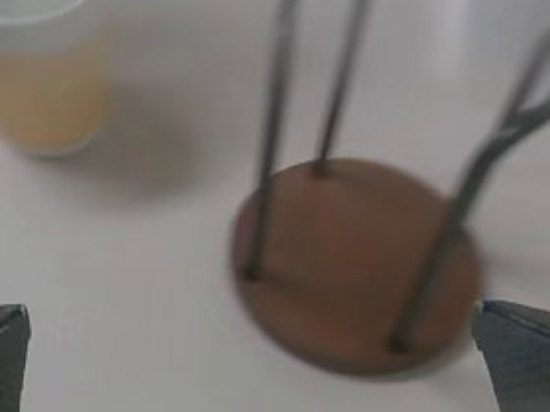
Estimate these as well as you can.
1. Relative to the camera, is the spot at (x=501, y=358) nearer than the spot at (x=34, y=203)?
Yes
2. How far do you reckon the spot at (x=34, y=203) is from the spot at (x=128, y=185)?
0.043 m
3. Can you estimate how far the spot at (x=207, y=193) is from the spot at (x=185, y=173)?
0.015 m
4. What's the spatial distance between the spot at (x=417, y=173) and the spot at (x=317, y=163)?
0.046 m
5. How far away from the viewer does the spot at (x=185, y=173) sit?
0.354 m
